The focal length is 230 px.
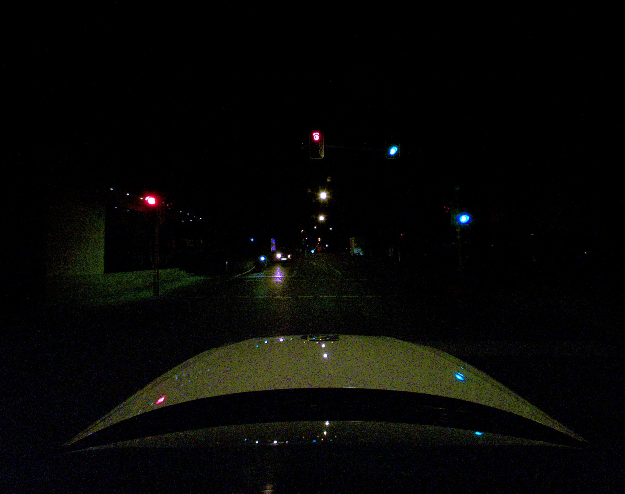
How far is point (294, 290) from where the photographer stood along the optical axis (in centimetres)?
850

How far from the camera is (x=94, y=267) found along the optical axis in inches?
276

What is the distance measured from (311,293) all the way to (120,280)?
6513 millimetres

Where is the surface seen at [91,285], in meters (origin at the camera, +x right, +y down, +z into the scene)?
(-6.66, 1.15, 6.91)

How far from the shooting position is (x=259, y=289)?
8.71 meters

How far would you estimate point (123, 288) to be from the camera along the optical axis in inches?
317

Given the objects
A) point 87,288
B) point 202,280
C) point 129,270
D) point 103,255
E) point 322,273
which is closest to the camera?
point 87,288

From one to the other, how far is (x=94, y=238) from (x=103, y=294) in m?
1.74

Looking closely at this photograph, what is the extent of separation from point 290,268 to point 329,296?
10.2m

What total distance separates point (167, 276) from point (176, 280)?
0.46 metres

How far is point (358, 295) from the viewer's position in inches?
295

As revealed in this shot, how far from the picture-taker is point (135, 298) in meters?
7.07

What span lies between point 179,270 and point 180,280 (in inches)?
30.5

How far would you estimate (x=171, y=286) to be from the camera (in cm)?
912

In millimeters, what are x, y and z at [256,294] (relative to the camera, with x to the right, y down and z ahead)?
(-2027, 1621, 7896)

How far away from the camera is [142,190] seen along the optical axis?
29.4 feet

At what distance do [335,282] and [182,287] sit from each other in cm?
618

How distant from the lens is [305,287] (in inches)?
355

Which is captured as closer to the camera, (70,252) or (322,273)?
(70,252)

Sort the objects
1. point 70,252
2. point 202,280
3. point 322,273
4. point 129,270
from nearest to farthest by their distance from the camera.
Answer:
point 70,252
point 129,270
point 202,280
point 322,273

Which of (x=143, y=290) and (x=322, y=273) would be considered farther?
(x=322, y=273)

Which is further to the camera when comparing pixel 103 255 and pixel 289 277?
pixel 289 277

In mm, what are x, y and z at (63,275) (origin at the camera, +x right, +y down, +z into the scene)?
(-6682, 785, 6170)
